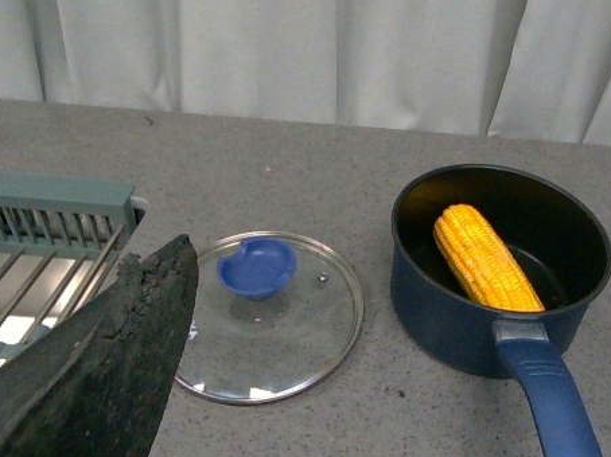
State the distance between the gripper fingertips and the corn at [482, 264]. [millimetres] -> ~337 millimetres.
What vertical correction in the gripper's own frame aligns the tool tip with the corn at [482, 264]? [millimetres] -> 217 millimetres down.
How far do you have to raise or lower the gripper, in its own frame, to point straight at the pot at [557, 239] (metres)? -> 0.230 metres down.
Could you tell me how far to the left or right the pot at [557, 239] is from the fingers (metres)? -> 0.157 metres right.
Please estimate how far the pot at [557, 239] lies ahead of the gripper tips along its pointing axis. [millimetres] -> ~290 millimetres.
